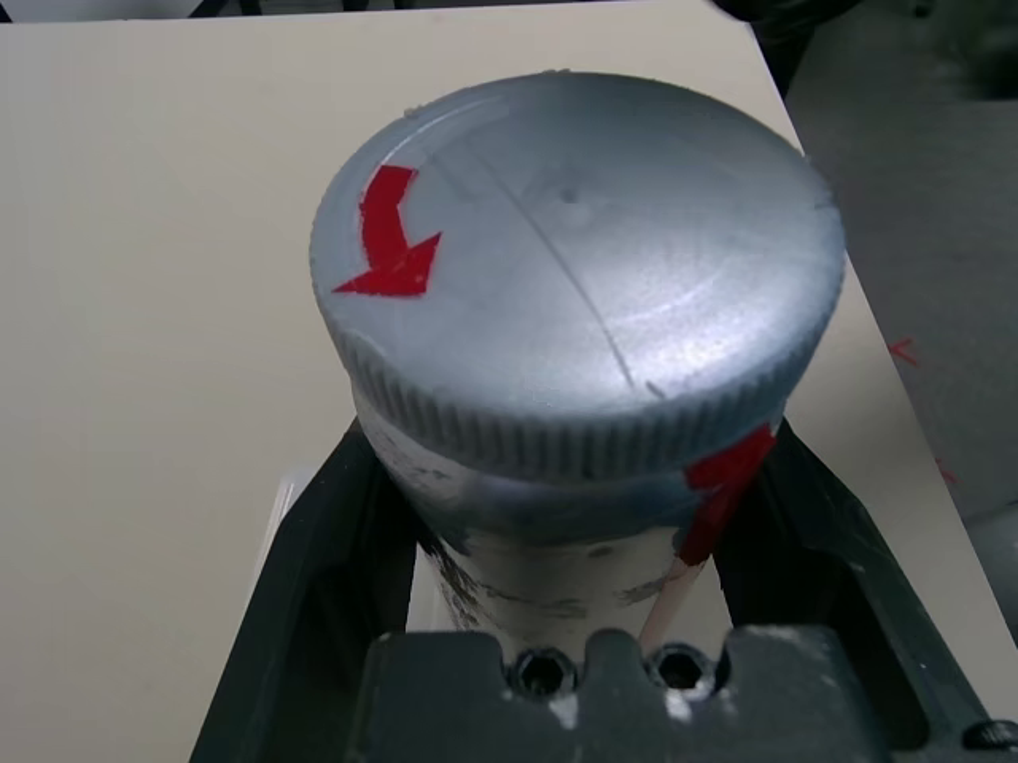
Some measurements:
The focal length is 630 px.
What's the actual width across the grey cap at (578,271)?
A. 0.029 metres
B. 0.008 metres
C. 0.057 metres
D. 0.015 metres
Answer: C.
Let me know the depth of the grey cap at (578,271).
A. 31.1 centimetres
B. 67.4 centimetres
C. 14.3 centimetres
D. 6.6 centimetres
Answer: D.
